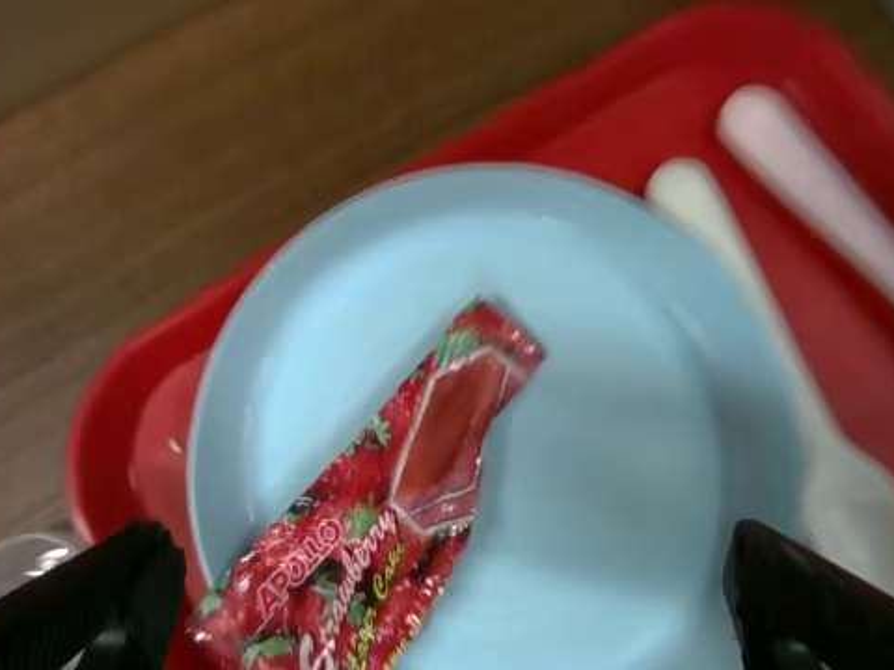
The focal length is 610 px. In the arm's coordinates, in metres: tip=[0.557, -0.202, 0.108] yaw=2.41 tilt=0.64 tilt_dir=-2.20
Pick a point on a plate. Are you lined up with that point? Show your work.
Plate: at (621, 428)
Spot straight below the gripper: (472, 499)
Gap right in the image ~ 0.049 m
Gap up in the image ~ 0.022 m
Image right, in the arm's axes = (cos(yaw), sin(yaw)) = (cos(2.41), sin(2.41)) = (-0.744, 0.668)
Image up, in the arm's axes = (-sin(yaw), cos(yaw)) = (-0.668, -0.744)
Move = gap right * image right + gap up * image up = 0.049 * (-0.744, 0.668) + 0.022 * (-0.668, -0.744) = (-0.051, 0.016) m
New position = tip + move = (0.557, -0.202) + (-0.051, 0.016) = (0.506, -0.186) m
Length of the move = sqrt((-0.051)**2 + 0.016**2) = 0.053 m
Lined up (within 0.02 m)? 0.053 >= 0.02, so no
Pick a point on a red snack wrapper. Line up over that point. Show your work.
Red snack wrapper: at (399, 488)
Spot straight below the gripper: (472, 499)
Gap right in the image ~ -0.022 m
Gap up in the image ~ 0.003 m
Image right, in the arm's axes = (cos(yaw), sin(yaw)) = (cos(2.41), sin(2.41)) = (-0.744, 0.668)
Image up, in the arm's axes = (-sin(yaw), cos(yaw)) = (-0.668, -0.744)
Move = gap right * image right + gap up * image up = -0.022 * (-0.744, 0.668) + 0.003 * (-0.668, -0.744) = (0.014, -0.017) m
New position = tip + move = (0.557, -0.202) + (0.014, -0.017) = (0.571, -0.219) m
Length of the move = sqrt(0.014**2 + (-0.017)**2) = 0.022 m
Already lined up (within 0.02 m)? 0.022 >= 0.02, so no
